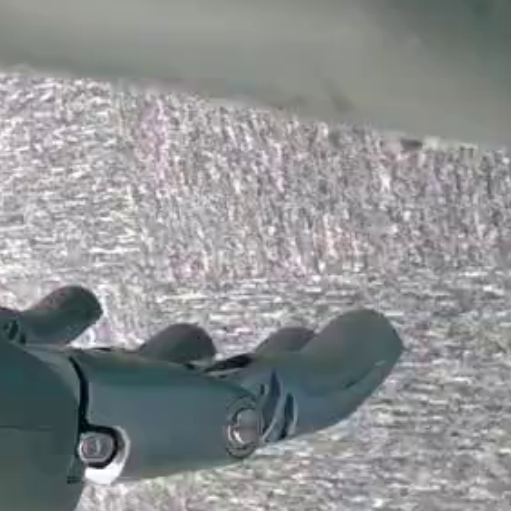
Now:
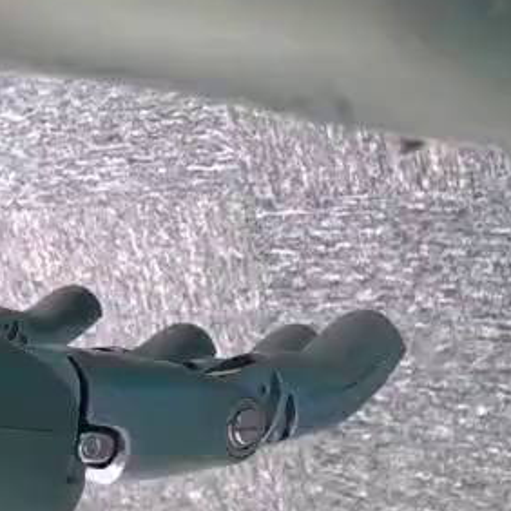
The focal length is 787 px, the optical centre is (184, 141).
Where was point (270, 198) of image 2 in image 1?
[171, 282]
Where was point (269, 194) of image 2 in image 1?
[169, 278]
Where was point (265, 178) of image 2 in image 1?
[166, 261]
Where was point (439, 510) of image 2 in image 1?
out of view
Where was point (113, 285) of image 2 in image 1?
hidden
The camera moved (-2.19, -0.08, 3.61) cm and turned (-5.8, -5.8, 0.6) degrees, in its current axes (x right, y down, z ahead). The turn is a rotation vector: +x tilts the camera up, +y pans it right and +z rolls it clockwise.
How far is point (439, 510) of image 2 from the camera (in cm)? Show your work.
Match in image 1: out of view, so can't triangulate
Depth by eye: about 69.3 cm
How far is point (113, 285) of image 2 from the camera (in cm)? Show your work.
Match in image 1: hidden, so can't triangulate
Depth by eye: about 87.0 cm
